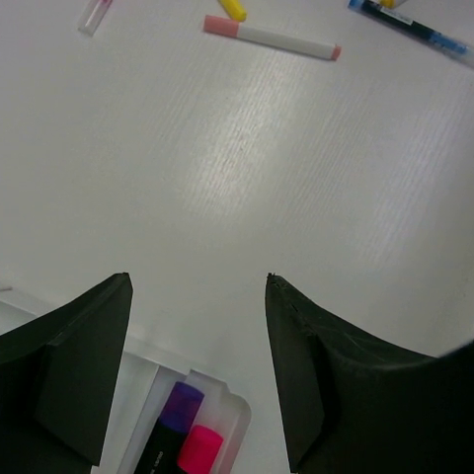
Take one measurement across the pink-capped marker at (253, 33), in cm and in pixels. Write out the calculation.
True span ≈ 12.2 cm
Opposite edges: (205, 22), (339, 54)
Span in pixels = sqrt((339 - 205)^2 + (54 - 22)^2) = 138 px
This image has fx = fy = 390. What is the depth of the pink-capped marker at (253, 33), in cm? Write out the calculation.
Distance = focal length * true span / span in pixels = 390 * 12.2 / 138 = 34.5 cm
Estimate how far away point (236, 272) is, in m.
0.329
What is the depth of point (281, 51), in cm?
34.3
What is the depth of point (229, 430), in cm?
31.7
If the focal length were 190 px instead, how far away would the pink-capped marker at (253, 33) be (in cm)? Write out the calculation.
Distance = focal length * true span / span in pixels = 190 * 12.2 / 138 = 16.8 cm
